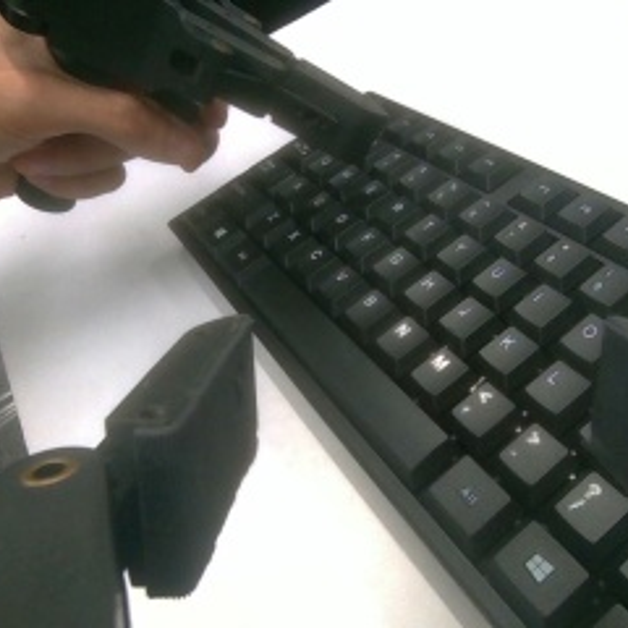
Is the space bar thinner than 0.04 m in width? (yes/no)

yes

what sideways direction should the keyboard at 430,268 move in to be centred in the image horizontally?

left

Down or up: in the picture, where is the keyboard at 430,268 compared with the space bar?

up

